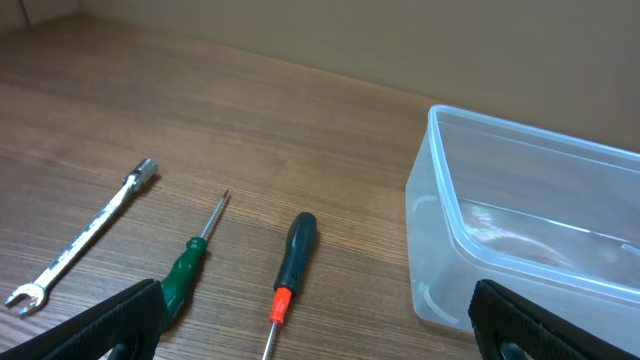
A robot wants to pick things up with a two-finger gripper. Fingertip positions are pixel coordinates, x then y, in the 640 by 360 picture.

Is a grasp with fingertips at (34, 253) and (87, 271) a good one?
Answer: No

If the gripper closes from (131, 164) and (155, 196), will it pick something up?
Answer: Yes

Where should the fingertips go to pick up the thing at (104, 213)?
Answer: [[113, 183], [147, 195]]

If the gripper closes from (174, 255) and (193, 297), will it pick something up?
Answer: No

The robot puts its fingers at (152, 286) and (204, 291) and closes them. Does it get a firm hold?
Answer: Yes

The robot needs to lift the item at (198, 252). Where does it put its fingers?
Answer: [[157, 270], [210, 280]]

